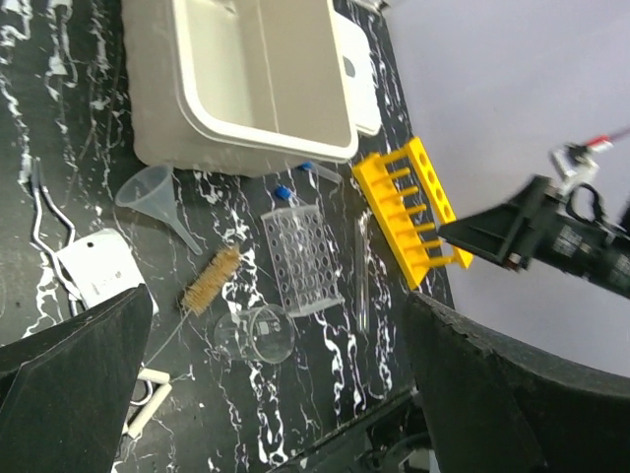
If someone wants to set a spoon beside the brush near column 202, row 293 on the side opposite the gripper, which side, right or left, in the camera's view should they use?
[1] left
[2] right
1
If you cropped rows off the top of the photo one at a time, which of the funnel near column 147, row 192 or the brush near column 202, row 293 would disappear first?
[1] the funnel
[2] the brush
1
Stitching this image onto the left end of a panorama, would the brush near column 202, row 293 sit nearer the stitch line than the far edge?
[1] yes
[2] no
2
